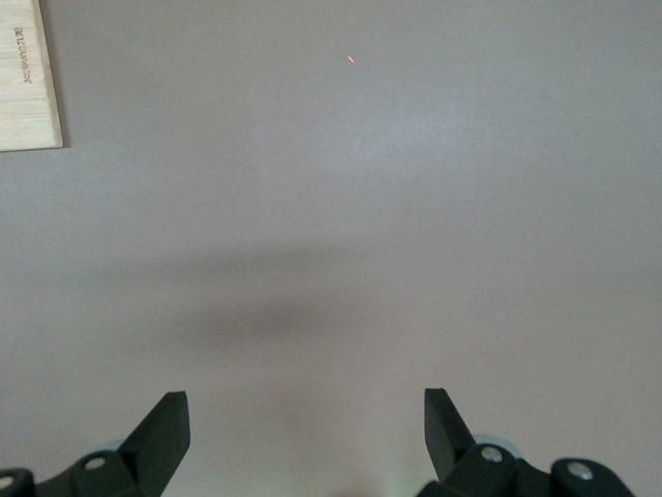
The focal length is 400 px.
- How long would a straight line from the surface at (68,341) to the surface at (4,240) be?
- 6.9 in.
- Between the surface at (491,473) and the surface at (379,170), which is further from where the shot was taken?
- The surface at (379,170).
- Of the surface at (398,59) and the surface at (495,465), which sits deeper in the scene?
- The surface at (398,59).
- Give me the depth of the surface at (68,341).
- 24.1 in.
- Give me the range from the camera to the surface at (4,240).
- 23.3 in.
